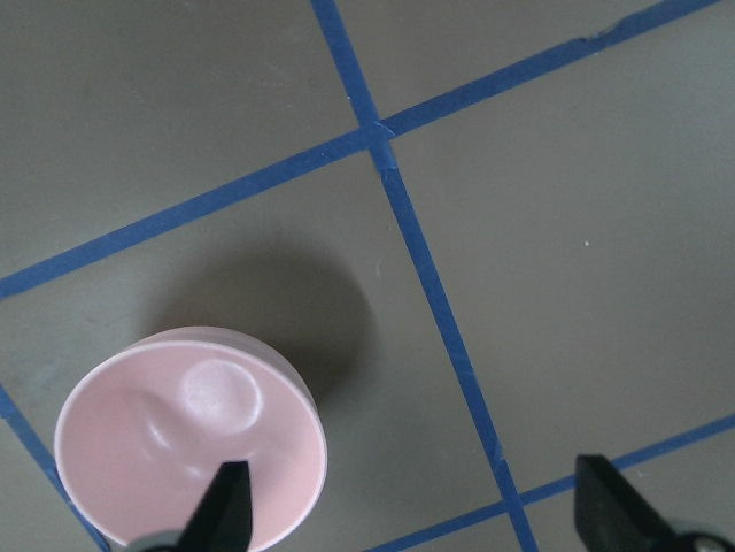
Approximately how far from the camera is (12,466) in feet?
0.963

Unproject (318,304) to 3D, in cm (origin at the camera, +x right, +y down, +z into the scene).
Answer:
(-2.6, 1.3, 27.2)

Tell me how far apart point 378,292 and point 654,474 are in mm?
207

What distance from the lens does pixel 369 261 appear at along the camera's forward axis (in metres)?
0.266

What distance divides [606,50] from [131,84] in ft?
0.697

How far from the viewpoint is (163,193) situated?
249mm

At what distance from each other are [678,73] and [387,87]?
0.443 ft

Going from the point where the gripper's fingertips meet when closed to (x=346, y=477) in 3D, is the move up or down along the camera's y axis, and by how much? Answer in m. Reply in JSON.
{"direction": "down", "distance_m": 0.058}

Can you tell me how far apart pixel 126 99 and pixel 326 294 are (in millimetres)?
127

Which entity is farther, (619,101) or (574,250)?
(574,250)

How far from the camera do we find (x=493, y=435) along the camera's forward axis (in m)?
0.304

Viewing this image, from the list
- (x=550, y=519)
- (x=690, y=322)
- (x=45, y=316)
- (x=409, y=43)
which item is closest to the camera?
(x=409, y=43)

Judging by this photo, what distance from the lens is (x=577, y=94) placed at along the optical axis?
246mm

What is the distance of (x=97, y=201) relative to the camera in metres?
0.248

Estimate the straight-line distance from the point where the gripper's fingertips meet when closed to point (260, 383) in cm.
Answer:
12.9

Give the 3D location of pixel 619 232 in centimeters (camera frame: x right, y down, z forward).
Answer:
(12.7, -2.3, 26.9)

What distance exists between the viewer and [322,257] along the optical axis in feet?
0.865

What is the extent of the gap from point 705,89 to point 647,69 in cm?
3.1

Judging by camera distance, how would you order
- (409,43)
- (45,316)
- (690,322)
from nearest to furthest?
(409,43) < (45,316) < (690,322)

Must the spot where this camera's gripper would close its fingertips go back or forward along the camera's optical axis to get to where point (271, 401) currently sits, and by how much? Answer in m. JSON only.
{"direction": "forward", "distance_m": 0.113}

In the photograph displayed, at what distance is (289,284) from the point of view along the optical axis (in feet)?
0.877

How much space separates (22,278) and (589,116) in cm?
28.2

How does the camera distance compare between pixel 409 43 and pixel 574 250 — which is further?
pixel 574 250

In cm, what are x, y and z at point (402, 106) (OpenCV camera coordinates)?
(1.5, -7.8, 24.3)

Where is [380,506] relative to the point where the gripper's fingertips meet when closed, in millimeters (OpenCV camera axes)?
(-5, 78, 156)

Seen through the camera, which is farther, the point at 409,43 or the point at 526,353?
the point at 526,353

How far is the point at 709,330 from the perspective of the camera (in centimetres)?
29.1
